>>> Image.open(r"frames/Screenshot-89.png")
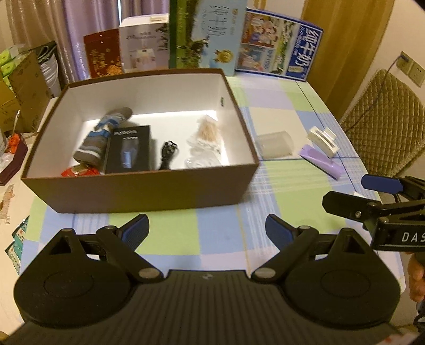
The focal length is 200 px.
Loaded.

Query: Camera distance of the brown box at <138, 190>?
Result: Approx. 246 mm
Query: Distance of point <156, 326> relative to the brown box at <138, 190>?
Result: Approx. 223 mm
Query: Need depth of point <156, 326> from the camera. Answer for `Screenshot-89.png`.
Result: Approx. 37 mm
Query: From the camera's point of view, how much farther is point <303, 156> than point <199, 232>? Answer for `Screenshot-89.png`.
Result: Approx. 108 mm
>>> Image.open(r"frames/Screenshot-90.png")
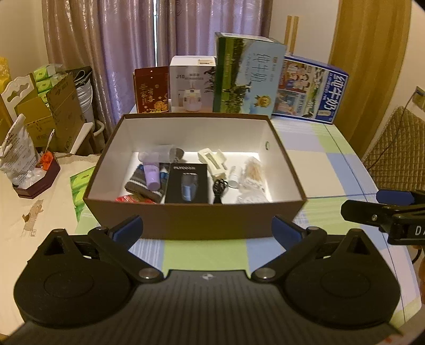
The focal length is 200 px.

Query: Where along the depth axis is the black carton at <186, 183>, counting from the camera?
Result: Approx. 376 mm
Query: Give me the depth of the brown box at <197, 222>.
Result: Approx. 289 mm
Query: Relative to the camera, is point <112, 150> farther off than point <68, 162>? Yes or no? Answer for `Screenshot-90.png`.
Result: No
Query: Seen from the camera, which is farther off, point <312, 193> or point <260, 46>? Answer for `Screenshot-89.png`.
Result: Point <260, 46>
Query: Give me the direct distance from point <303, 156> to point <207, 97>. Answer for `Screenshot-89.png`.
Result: Approx. 255 mm
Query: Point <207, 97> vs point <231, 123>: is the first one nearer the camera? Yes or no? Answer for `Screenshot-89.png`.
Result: No
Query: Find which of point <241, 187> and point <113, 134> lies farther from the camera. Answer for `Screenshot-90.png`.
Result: Point <241, 187>
